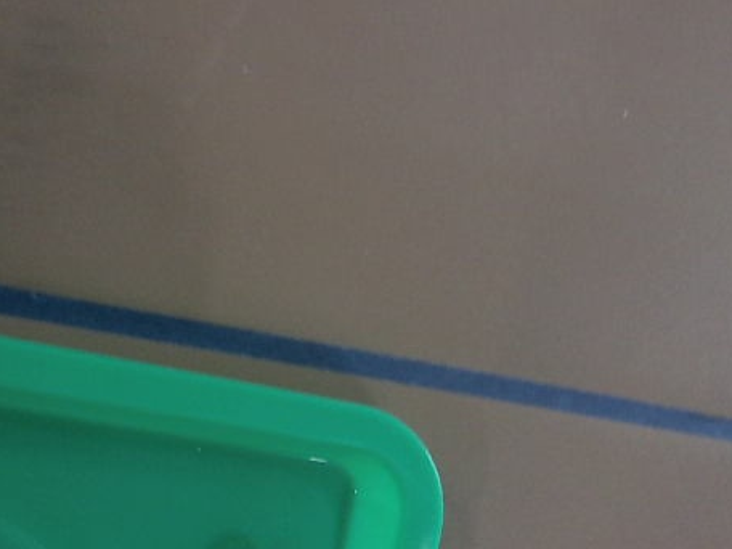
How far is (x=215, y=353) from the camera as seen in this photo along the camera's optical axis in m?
0.272

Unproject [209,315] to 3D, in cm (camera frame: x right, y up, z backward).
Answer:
(-5.8, -1.5, -27.3)

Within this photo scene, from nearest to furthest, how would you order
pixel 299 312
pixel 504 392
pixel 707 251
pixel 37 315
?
pixel 37 315 < pixel 299 312 < pixel 504 392 < pixel 707 251

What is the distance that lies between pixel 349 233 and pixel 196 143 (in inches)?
2.61

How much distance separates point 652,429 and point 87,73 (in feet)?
0.877

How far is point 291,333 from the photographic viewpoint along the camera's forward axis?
28.1 centimetres

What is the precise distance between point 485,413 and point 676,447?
3.54 inches

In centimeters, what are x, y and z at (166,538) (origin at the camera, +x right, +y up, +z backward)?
(-7.2, -9.5, -26.3)

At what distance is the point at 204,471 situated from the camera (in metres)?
0.269

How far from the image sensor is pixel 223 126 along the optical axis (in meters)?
0.278

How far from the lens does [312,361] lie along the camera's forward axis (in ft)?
0.925

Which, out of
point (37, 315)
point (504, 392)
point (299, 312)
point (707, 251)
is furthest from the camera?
point (707, 251)

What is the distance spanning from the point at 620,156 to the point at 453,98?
0.078 metres

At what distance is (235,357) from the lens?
10.79 inches

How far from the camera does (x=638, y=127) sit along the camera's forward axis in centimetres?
32.6

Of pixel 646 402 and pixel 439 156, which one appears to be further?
pixel 646 402

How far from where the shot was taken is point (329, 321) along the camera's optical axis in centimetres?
28.5

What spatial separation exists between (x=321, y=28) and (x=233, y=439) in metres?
0.158

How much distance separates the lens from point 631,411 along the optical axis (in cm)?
32.1

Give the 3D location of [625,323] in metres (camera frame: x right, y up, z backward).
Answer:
(0.109, -0.021, -0.320)

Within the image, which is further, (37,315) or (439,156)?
(439,156)

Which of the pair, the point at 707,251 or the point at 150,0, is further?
the point at 707,251

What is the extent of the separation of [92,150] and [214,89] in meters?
0.050
